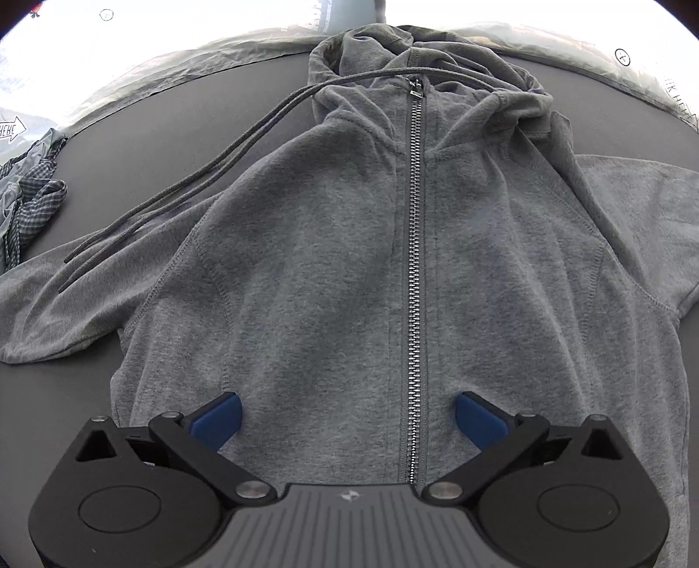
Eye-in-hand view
how far away is the surface at (582, 194) from the camera in this shot
Tell me briefly.
Answer:
I'd estimate 15.1 cm.
The surface at (583, 338) is how far from the camera? Tell me briefly.
Answer:
About 12.3 cm.
How far from the camera would you say the surface at (492, 522) is? Tell me briefly.
Answer:
Roughly 4.8 cm.
